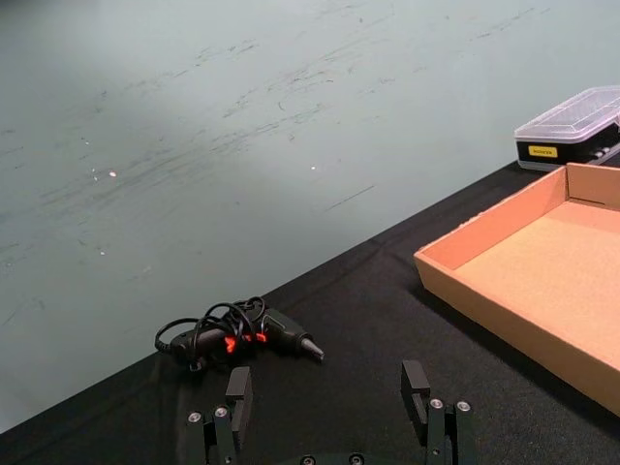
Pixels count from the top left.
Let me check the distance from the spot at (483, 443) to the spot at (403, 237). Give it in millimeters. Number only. 264
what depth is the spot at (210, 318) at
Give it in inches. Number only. 15.0
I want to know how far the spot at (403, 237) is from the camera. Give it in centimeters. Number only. 46.2
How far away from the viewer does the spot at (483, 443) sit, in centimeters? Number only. 22.4
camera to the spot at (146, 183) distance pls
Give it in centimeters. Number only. 65.1
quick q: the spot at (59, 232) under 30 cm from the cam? no
